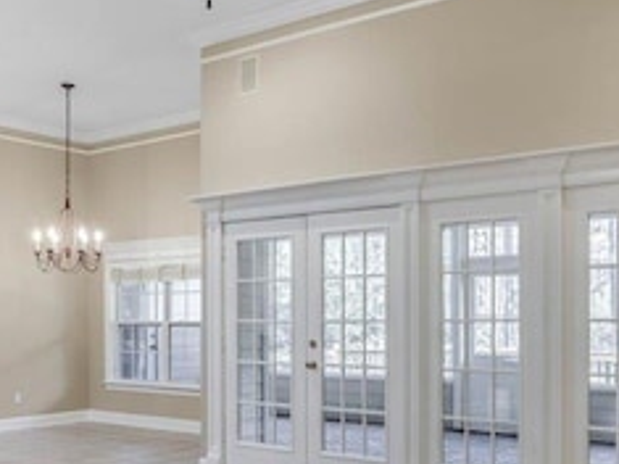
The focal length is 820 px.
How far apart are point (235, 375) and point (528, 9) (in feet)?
11.2

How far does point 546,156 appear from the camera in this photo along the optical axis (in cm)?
498

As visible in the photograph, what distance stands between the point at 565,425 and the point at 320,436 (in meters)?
1.84

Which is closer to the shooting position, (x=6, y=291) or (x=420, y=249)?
(x=420, y=249)

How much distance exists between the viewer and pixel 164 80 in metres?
8.17

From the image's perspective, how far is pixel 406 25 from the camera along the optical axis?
19.0 feet

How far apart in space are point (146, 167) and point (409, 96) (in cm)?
477

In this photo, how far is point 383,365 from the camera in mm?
5595

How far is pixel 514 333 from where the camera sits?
5.08 m

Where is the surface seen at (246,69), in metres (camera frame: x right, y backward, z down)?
(-0.51, -6.66, -1.27)

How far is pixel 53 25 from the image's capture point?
6.58m

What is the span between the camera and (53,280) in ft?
32.1

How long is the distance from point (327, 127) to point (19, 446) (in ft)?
15.2

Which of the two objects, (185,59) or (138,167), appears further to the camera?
(138,167)

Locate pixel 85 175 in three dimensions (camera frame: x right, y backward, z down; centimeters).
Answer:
(-279, -1024, -68)

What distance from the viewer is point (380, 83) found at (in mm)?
5881

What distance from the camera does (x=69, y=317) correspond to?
991 centimetres

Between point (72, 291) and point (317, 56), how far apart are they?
519cm

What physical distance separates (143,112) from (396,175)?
4.59 m

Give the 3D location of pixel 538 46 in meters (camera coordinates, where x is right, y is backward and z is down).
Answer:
(1.41, -5.17, -1.13)

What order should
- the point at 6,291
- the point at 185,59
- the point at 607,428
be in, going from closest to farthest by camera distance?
1. the point at 607,428
2. the point at 185,59
3. the point at 6,291

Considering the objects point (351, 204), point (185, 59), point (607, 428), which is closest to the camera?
point (607, 428)

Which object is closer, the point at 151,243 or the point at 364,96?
the point at 364,96
